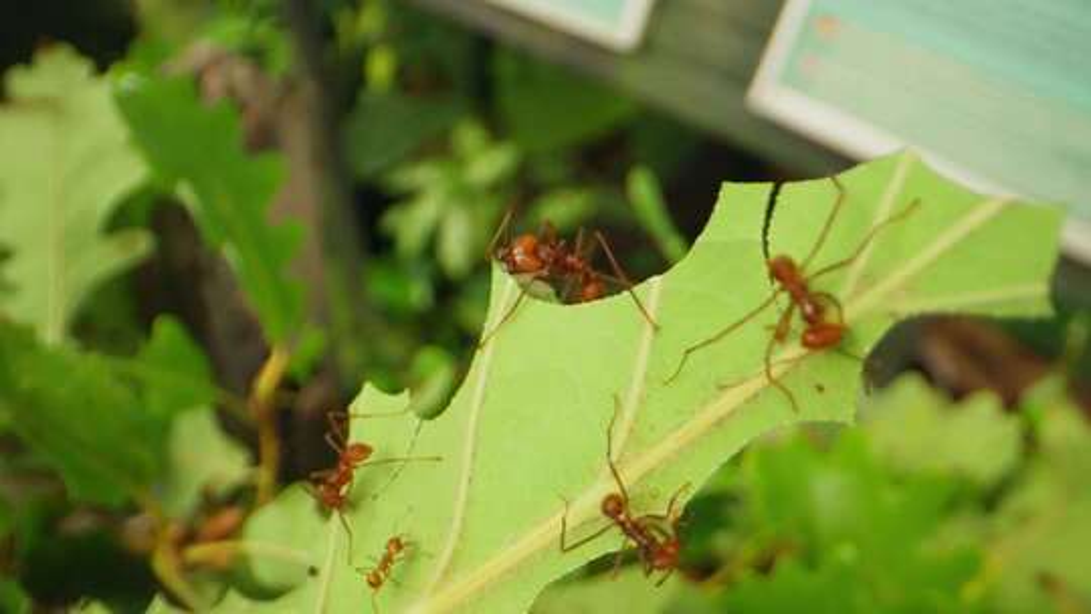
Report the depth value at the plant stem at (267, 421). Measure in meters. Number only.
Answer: 0.163
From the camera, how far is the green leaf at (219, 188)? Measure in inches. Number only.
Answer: 5.7
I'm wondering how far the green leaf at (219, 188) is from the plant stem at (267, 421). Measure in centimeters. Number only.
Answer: 2.8
